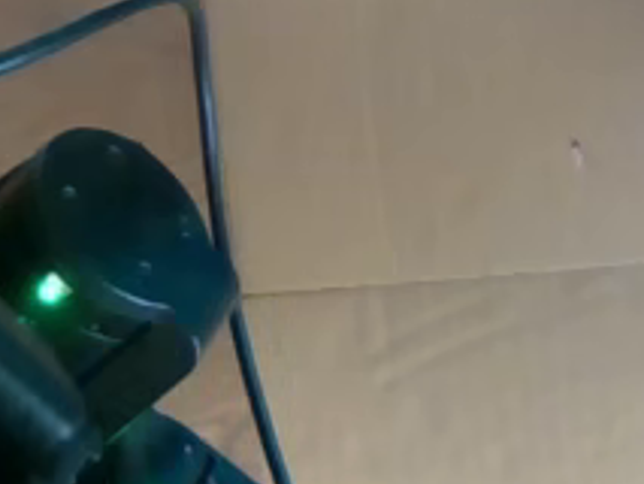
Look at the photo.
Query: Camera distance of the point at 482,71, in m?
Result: 0.95 m
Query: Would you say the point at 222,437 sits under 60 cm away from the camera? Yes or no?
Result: no
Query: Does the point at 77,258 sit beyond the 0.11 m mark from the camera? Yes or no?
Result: yes
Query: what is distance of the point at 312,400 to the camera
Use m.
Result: 1.05 m
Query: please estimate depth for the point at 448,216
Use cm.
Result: 98 cm
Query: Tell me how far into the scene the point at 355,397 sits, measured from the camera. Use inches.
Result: 41 in
